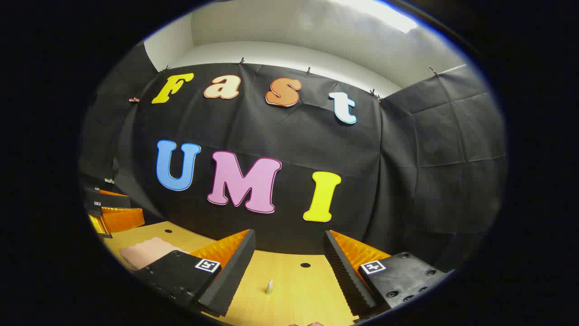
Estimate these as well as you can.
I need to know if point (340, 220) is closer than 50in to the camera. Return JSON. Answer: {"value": true}
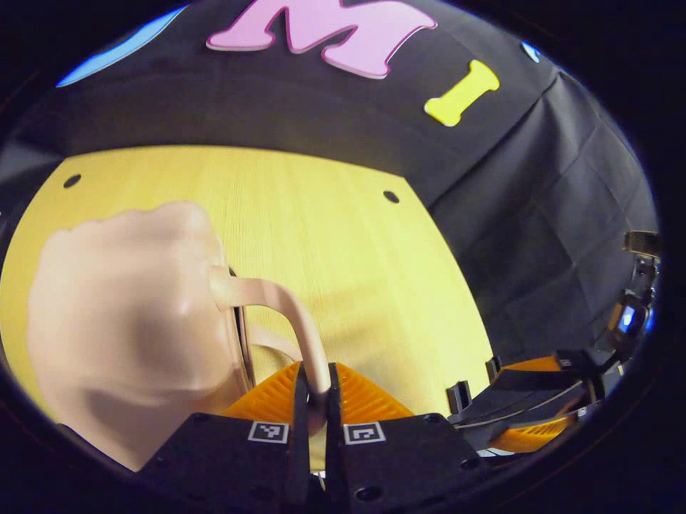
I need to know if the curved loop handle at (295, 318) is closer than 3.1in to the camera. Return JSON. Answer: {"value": false}
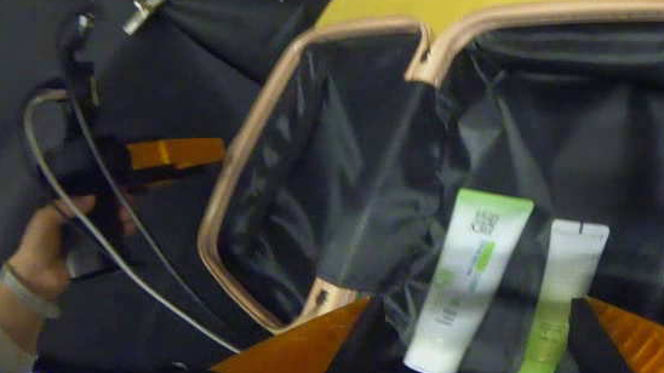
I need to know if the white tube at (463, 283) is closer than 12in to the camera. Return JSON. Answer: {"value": true}
